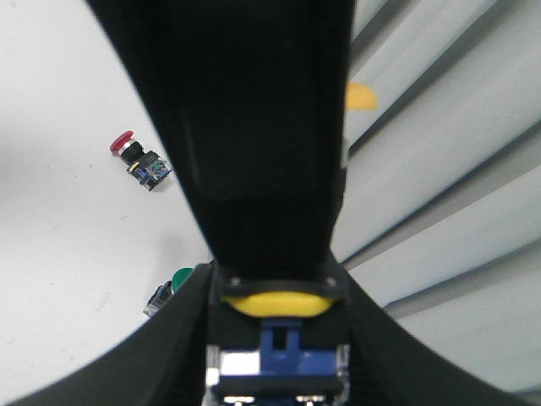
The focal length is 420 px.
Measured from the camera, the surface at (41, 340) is 40.2 cm away.
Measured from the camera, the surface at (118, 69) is 65.5 cm away.
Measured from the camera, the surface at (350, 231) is 58.3 cm away.
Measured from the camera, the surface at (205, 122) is 6.6 cm away.
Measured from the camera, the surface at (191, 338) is 7.9 cm away.
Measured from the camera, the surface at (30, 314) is 40.7 cm away.
